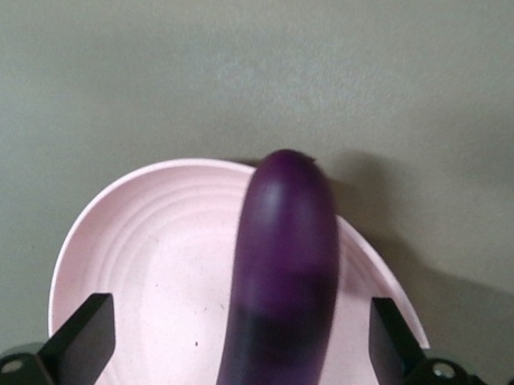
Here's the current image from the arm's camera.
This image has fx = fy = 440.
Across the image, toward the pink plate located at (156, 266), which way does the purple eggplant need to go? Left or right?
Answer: left
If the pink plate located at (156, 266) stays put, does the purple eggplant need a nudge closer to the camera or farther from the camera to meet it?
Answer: farther
